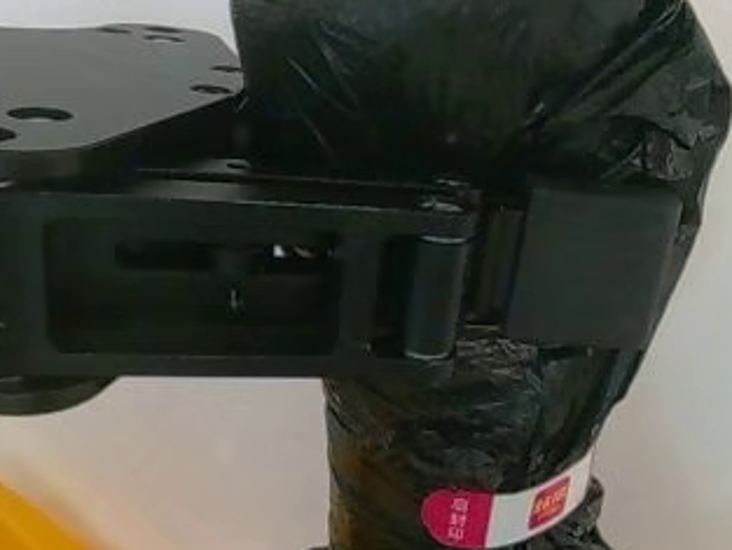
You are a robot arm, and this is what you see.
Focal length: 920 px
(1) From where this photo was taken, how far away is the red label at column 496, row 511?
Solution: 138 mm
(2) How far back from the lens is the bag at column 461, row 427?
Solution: 131 mm
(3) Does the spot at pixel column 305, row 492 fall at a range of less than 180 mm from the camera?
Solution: no
